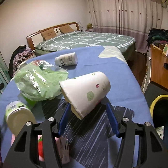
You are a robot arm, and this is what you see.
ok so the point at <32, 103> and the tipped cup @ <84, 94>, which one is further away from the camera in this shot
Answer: The more distant is the point at <32, 103>.
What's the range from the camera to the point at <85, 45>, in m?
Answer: Looks like 1.097 m.
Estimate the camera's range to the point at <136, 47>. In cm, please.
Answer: Close to 202.2 cm.
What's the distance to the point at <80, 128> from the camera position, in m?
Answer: That's 0.133 m.
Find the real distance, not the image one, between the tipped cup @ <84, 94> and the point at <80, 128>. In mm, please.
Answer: Around 68 mm.
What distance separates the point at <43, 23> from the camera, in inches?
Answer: About 64.9 in from the camera.
